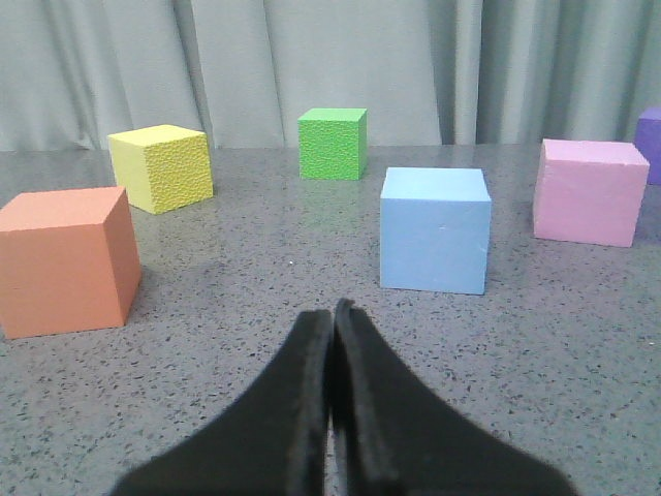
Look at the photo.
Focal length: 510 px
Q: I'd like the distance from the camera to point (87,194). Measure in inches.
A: 11.7
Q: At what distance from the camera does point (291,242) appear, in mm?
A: 378
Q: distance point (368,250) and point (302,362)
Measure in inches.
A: 10.8
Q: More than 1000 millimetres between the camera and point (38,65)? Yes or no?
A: no
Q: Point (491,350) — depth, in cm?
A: 25.3
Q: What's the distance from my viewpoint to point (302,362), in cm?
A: 9.1
